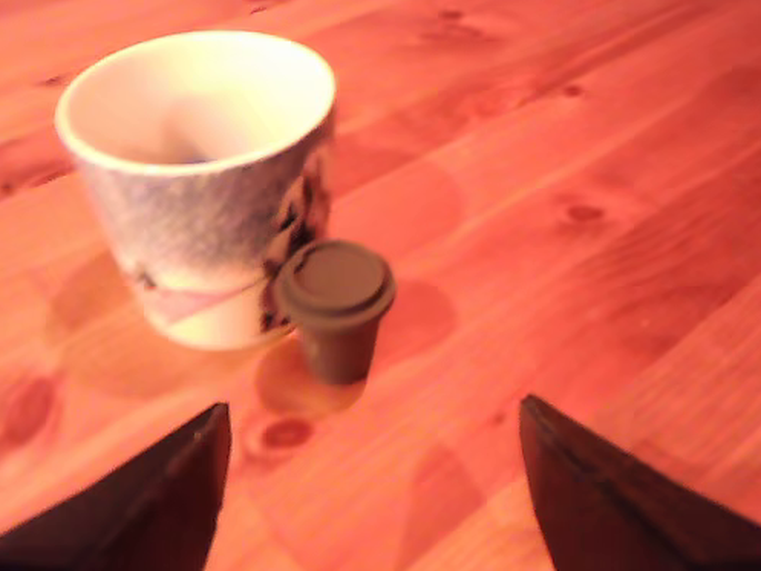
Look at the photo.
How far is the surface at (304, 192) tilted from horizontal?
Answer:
About 86 degrees
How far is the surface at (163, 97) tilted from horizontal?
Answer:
About 83 degrees
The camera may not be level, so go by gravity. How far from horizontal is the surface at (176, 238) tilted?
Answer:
About 86 degrees
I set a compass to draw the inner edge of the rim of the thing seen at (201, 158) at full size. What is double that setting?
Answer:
About 3.1 inches
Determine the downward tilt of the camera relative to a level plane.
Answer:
About 45 degrees
